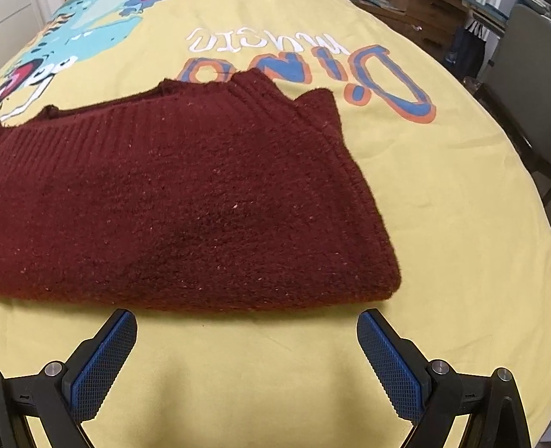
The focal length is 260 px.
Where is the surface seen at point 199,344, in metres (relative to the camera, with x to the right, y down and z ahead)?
(-0.048, 0.078, 0.153)

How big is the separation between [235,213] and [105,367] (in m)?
0.12

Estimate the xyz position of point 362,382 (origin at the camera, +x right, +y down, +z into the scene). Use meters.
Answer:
(0.061, 0.104, 0.147)

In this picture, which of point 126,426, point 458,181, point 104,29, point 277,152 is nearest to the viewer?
point 126,426

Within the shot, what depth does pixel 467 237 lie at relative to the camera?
20.8cm

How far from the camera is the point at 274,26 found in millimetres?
417

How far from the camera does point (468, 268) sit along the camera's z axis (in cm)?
19.3

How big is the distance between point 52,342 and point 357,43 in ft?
2.02

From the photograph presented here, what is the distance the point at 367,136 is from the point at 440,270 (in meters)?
0.15

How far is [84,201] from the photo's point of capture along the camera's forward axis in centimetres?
16.3

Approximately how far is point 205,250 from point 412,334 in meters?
0.16

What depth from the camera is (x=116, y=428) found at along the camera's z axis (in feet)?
0.37

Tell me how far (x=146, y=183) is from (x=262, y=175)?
0.277 ft

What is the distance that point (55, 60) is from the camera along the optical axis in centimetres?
37.1

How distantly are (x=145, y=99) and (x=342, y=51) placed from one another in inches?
12.82

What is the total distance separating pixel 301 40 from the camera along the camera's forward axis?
0.38 m

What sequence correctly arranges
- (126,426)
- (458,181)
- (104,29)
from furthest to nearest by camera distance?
(104,29) → (458,181) → (126,426)

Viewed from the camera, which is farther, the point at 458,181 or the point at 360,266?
the point at 458,181

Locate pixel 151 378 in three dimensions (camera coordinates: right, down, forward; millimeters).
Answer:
(-79, 101, 137)

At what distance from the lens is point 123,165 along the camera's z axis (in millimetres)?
178

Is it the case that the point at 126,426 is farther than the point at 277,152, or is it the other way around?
the point at 277,152

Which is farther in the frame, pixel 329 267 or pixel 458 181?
pixel 458 181

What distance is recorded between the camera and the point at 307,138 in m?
0.21
